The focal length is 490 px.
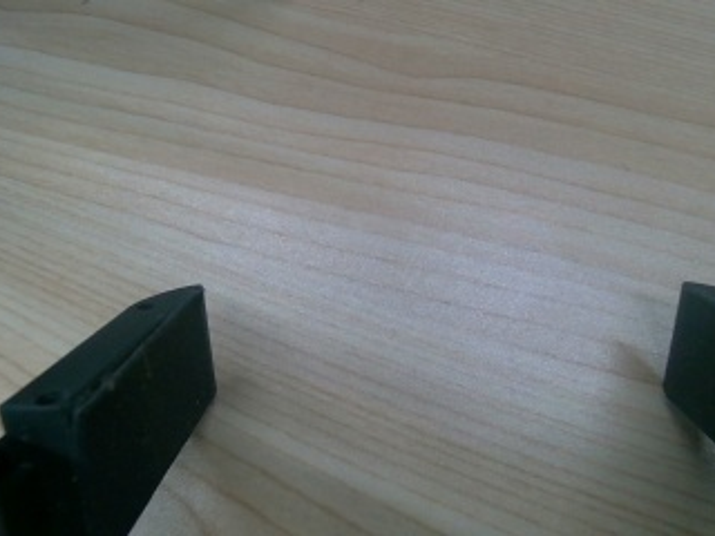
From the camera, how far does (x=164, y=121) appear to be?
130 millimetres

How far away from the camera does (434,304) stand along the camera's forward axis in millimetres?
100

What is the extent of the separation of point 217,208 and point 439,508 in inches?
3.13

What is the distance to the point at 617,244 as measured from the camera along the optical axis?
102mm

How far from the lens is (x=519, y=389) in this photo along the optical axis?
0.298 ft

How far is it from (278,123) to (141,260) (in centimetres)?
4.8

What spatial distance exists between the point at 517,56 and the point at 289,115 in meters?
0.065

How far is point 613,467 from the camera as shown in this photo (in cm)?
8.3

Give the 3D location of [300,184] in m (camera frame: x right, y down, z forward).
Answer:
(-0.013, -0.020, 0.117)

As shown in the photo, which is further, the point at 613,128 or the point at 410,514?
the point at 613,128

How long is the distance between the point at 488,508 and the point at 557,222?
61 millimetres

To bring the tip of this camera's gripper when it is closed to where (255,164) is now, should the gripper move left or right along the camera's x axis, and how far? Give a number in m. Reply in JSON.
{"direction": "left", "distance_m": 0.041}

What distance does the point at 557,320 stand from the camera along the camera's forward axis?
96 mm

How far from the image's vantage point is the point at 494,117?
0.122 m

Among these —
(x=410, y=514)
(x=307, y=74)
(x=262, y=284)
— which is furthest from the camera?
(x=307, y=74)

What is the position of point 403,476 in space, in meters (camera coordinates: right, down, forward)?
(0.008, 0.037, 0.086)

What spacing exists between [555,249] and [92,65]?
0.444ft

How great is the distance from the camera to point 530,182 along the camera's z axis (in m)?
0.112

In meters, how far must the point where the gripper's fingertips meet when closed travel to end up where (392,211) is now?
0.023

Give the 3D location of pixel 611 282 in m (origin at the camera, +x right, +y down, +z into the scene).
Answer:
(0.054, 0.003, 0.099)

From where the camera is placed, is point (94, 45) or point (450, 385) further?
point (94, 45)

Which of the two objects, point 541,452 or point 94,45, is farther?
point 94,45

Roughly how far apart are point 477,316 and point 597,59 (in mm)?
84

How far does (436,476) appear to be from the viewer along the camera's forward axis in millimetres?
85

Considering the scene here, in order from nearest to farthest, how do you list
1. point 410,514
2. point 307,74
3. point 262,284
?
point 410,514, point 262,284, point 307,74

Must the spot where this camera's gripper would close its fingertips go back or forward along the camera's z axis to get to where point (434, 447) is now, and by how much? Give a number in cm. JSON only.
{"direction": "back", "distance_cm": 2.4}

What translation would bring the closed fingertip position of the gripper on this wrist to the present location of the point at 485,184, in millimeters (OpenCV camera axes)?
(14, -28, 1)
